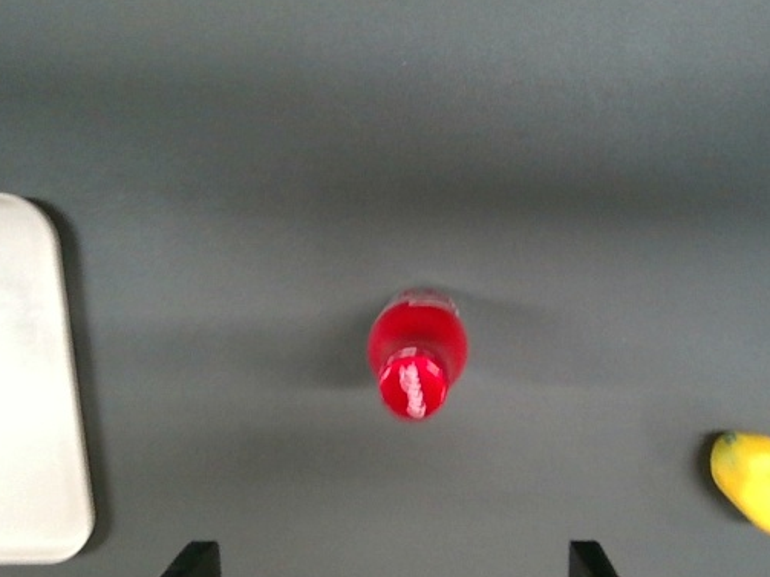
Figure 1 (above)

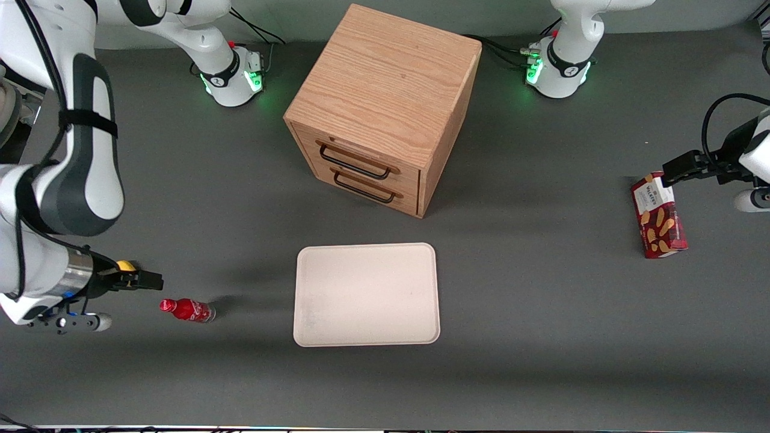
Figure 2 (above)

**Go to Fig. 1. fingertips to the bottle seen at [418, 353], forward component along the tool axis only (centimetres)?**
7.8 centimeters.

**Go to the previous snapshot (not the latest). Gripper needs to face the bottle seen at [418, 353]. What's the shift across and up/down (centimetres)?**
Right: 0.7 centimeters, then up: 4.2 centimeters.

